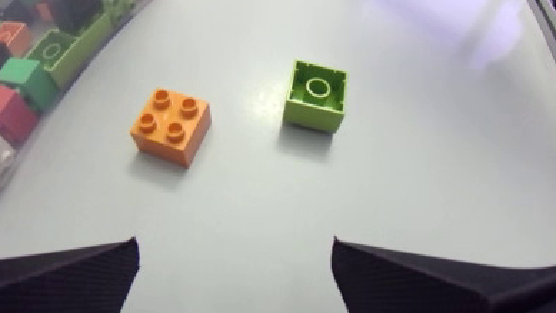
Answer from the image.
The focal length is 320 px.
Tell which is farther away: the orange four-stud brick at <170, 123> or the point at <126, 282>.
The orange four-stud brick at <170, 123>.

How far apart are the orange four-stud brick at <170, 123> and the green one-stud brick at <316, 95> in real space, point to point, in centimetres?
Around 8.4 cm.

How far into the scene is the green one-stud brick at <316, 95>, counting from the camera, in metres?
Around 0.185 m.

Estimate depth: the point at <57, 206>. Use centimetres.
Around 14.7 cm.

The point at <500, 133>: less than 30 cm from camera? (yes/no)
Yes.

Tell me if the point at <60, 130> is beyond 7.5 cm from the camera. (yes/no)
Yes.

